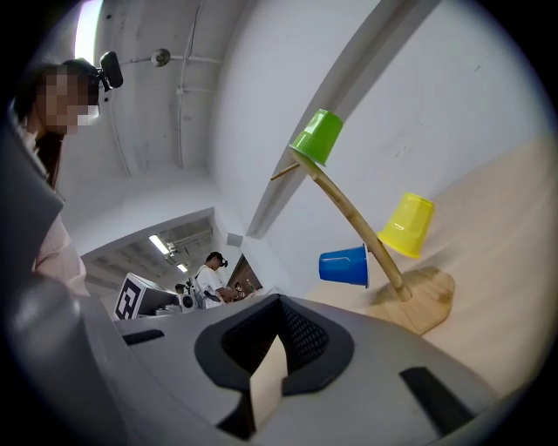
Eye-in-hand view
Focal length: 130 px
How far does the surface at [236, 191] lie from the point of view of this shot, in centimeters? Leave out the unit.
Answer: 148.3
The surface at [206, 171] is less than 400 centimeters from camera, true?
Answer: yes
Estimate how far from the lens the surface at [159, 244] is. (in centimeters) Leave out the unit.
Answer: 273.1
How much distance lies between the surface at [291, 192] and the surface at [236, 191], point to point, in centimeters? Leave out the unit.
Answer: 74.8
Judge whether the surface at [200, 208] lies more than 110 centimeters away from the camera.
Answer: yes
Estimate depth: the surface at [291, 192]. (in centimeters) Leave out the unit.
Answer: 106.3
